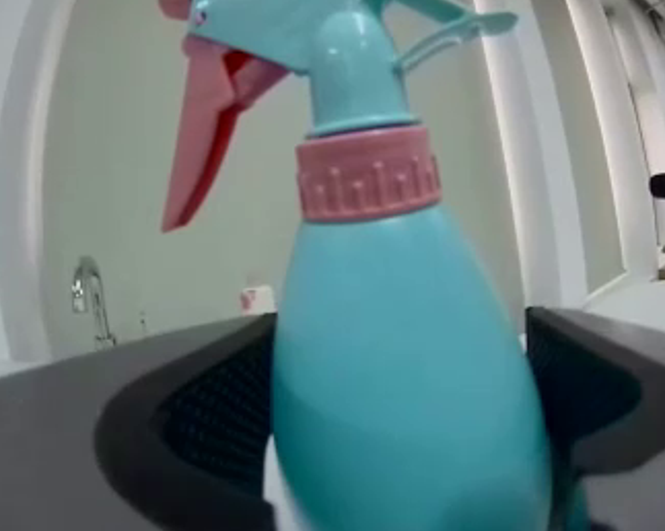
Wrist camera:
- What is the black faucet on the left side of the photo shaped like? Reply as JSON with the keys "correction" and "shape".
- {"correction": "The faucet is silver chrome, not black.", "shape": "curved at the top, like a hook"}
- Hey, which is nearer the camera, the spray bottle at pixel (388, 422) or pixel (579, 190)? Format: JSON
- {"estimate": "spray bottle at pixel (388, 422)"}
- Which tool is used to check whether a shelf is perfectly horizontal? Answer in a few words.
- A spirit level
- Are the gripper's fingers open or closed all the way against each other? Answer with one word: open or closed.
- Open
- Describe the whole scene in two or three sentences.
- A plastic container with a trigger top, in turquoise and pink, fills the middle of the view between two dark gripper fingers. Behind it is a pale wall with light vertical trim, and a curved chrome faucet stands at the left. A small white and pinkish-red item sits blurred in the background.
